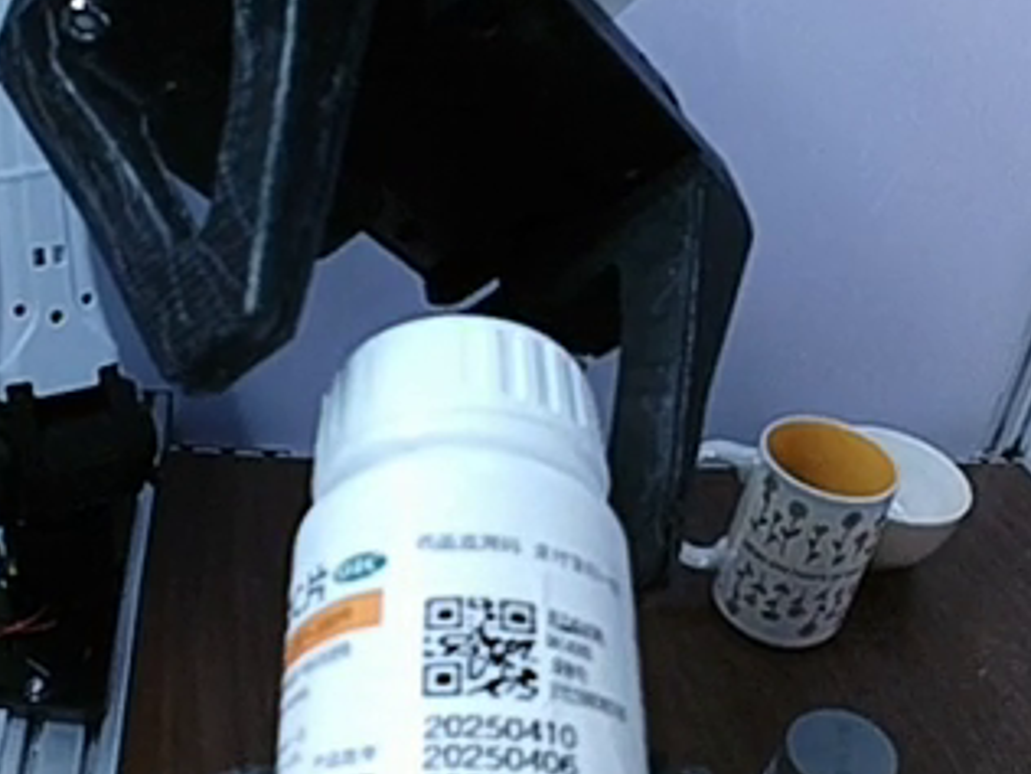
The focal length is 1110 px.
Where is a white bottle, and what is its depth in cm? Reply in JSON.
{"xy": [464, 742], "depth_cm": 7.6}
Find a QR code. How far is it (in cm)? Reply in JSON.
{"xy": [477, 641], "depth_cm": 8.2}
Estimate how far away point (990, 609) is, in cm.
66.7
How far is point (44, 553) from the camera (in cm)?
54.7
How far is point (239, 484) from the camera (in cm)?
70.7
